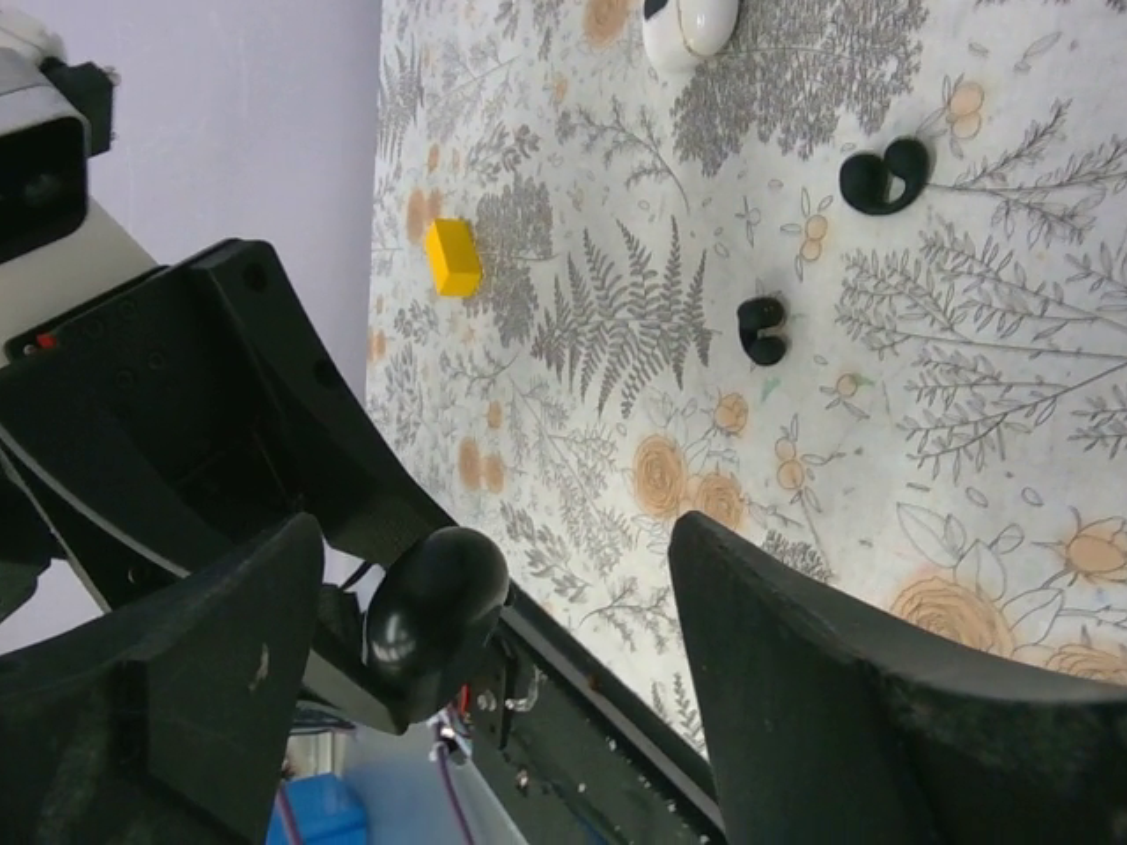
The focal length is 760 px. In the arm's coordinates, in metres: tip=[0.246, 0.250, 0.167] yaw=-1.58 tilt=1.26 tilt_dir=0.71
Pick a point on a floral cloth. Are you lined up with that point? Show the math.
Floral cloth: at (972, 458)
Spot straight below the gripper: (1005, 472)
Gap right in the image ≈ -0.009 m
Gap up in the image ≈ 0.003 m
Image right, in the arm's axes = (cos(yaw), sin(yaw)) = (cos(-1.58), sin(-1.58)) = (-0.009, -1.000)
Image up, in the arm's axes = (-sin(yaw), cos(yaw)) = (1.000, -0.009)
Move = gap right × image right + gap up × image up = -0.009 × (-0.009, -1.000) + 0.003 × (1.000, -0.009) = (0.003, 0.009) m
New position = tip + move = (0.246, 0.250) + (0.003, 0.009) = (0.249, 0.259) m
Length of the move = √(0.003² + 0.009²) = 0.009 m
Lined up (within 0.02 m)? 0.009 < 0.02, so yes
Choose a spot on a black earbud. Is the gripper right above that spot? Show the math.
Black earbud: at (869, 171)
Spot straight below the gripper: (1005, 472)
Gap right in the image ≈ -0.040 m
Gap up in the image ≈ 0.094 m
Image right, in the arm's axes = (cos(yaw), sin(yaw)) = (cos(-1.58), sin(-1.58)) = (-0.009, -1.000)
Image up, in the arm's axes = (-sin(yaw), cos(yaw)) = (1.000, -0.009)
Move = gap right × image right + gap up × image up = -0.040 × (-0.009, -1.000) + 0.094 × (1.000, -0.009) = (0.094, 0.039) m
New position = tip + move = (0.246, 0.250) + (0.094, 0.039) = (0.340, 0.289) m
Length of the move = √(0.094² + 0.039²) = 0.102 m
Lined up (within 0.02 m)? 0.102 ≥ 0.02, so no
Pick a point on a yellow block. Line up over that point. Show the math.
Yellow block: at (448, 242)
Spot straight below the gripper: (1005, 472)
Gap right in the image ≈ -0.363 m
Gap up in the image ≈ 0.120 m
Image right, in the arm's axes = (cos(yaw), sin(yaw)) = (cos(-1.58), sin(-1.58)) = (-0.009, -1.000)
Image up, in the arm's axes = (-sin(yaw), cos(yaw)) = (1.000, -0.009)
Move = gap right × image right + gap up × image up = -0.363 × (-0.009, -1.000) + 0.120 × (1.000, -0.009) = (0.123, 0.362) m
New position = tip + move = (0.246, 0.250) + (0.123, 0.362) = (0.369, 0.612) m
Length of the move = √(0.123² + 0.362²) = 0.382 m
Lined up before the move (within 0.02 m)? 0.382 ≥ 0.02, so no
